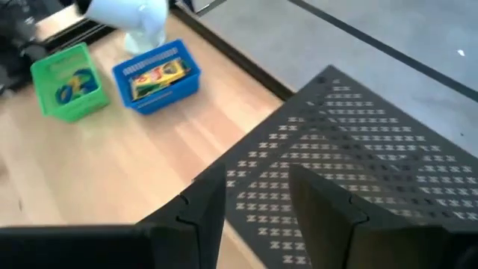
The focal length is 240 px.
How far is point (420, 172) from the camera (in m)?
0.243
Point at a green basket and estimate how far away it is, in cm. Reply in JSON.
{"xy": [54, 69], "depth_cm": 52.9}
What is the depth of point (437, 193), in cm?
23.2
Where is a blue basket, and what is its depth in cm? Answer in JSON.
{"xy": [172, 51], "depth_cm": 51.3}
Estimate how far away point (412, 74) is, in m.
1.505
